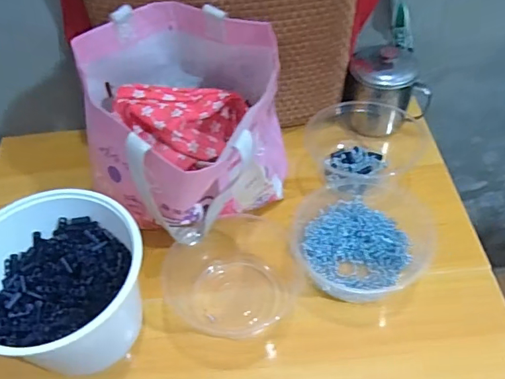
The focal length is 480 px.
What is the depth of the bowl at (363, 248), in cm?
52.4
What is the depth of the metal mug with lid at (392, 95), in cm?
61.6
